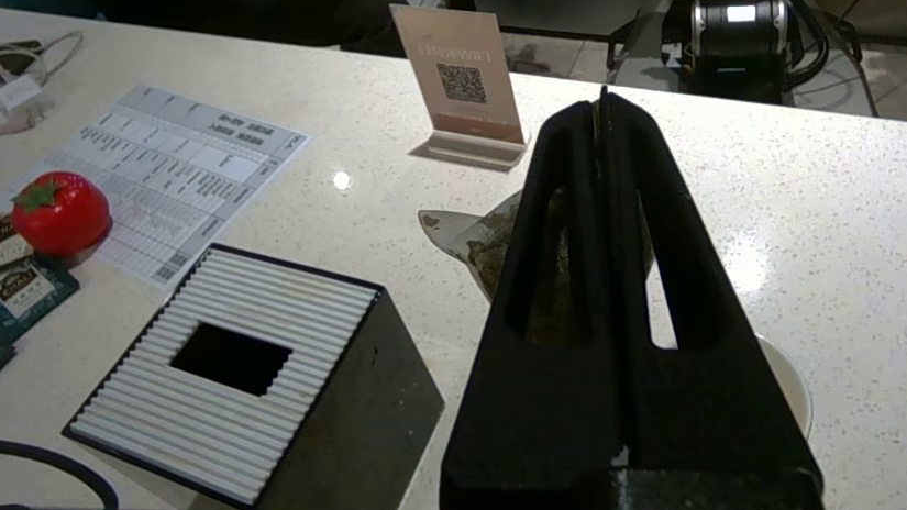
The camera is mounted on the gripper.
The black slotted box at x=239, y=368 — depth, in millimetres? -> Along the camera's viewing axis, the black slotted box at x=239, y=368 is 394mm out.
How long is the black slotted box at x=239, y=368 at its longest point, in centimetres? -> End to end, the black slotted box at x=239, y=368 spans about 19.7cm.
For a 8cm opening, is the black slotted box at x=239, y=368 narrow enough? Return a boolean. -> False
